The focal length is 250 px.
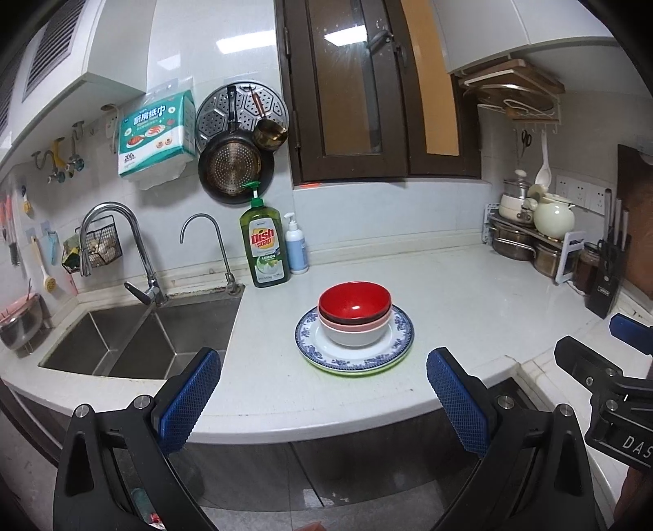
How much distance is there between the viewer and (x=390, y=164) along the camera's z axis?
0.692m

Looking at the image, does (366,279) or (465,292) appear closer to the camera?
(465,292)

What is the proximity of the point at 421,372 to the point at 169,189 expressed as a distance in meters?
0.831

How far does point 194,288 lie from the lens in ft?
2.475

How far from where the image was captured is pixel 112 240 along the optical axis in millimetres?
653

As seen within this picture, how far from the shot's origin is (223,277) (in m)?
0.779

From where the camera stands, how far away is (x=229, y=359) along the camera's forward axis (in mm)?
444

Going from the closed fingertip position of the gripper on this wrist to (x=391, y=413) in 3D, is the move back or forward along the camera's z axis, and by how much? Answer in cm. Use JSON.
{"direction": "forward", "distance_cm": 18.5}

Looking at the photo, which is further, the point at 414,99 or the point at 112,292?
the point at 112,292

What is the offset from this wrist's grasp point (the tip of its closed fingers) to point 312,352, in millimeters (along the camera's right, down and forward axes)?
(-19, 92, 285)

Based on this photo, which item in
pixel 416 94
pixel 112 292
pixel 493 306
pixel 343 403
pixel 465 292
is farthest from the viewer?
pixel 112 292

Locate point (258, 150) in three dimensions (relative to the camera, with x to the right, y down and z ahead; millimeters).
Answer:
(-180, -348, 611)

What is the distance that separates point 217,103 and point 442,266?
2.769 ft

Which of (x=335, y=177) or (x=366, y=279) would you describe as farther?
(x=335, y=177)

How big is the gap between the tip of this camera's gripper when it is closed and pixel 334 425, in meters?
0.248

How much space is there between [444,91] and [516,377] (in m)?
0.974

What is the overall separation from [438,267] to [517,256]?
34.4 cm

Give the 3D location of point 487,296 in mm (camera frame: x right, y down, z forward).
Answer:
(415, 48, 534)

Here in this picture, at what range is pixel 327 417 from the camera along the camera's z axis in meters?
0.318

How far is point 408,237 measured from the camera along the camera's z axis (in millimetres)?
824

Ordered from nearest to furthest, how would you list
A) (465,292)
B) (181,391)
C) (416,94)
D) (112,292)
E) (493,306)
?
1. (181,391)
2. (493,306)
3. (465,292)
4. (416,94)
5. (112,292)

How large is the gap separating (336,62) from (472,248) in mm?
814

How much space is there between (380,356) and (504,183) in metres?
0.797

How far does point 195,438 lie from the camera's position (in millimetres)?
294

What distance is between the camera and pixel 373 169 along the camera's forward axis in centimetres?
71.1

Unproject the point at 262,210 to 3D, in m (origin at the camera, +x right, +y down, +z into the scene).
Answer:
(-0.162, -0.180, 0.639)

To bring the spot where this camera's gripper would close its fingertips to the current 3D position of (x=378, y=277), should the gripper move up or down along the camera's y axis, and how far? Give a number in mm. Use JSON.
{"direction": "up", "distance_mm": 36}
